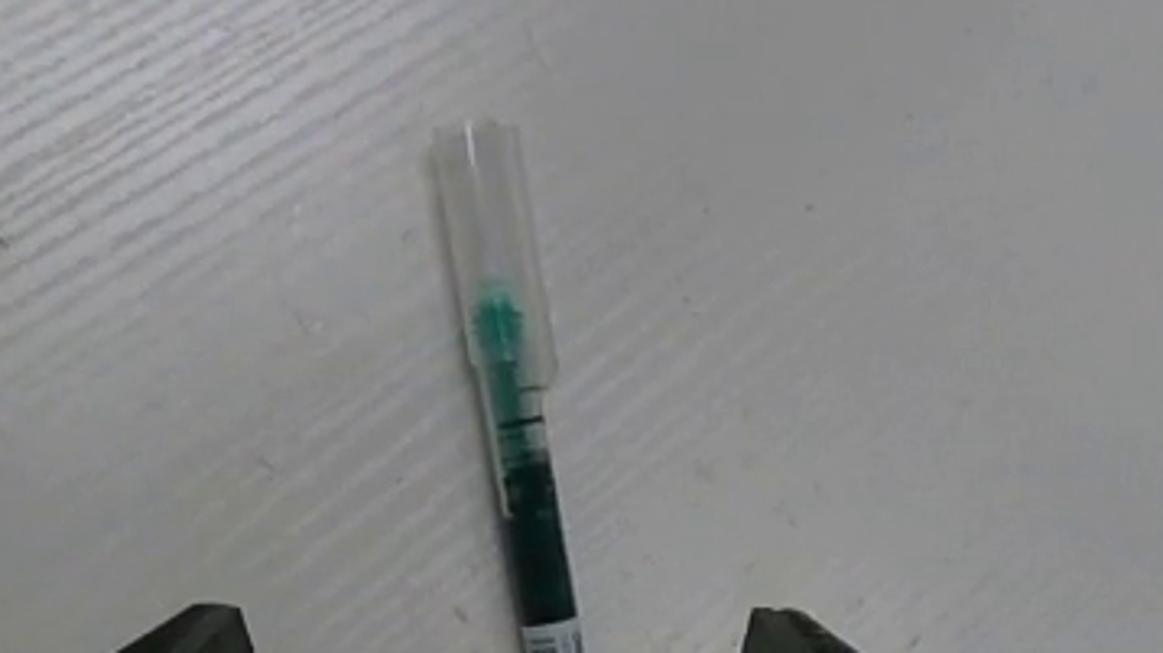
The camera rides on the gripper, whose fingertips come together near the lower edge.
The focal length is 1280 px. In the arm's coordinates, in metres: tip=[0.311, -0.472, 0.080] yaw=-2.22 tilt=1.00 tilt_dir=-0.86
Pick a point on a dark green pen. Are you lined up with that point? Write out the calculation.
Dark green pen: at (479, 167)
Going straight down, the gripper lands at: (392, 623)
Gap right in the picture ≈ 0.013 m
Gap up in the picture ≈ 0.075 m
Picture right, in the arm's axes = (cos(yaw), sin(yaw)) = (cos(-2.22), sin(-2.22)) = (-0.605, -0.797)
Picture up, in the arm's axes = (-sin(yaw), cos(yaw)) = (0.797, -0.605)
Move = gap right × picture right + gap up × picture up = 0.013 × (-0.605, -0.797) + 0.075 × (0.797, -0.605) = (0.052, -0.056) m
Target = tip + move = (0.311, -0.472) + (0.052, -0.056) = (0.363, -0.528) m
Distance to move = √(0.052² + (-0.056)²) = 0.076 m
Lined up (within 0.02 m)? 0.076 ≥ 0.02, so no
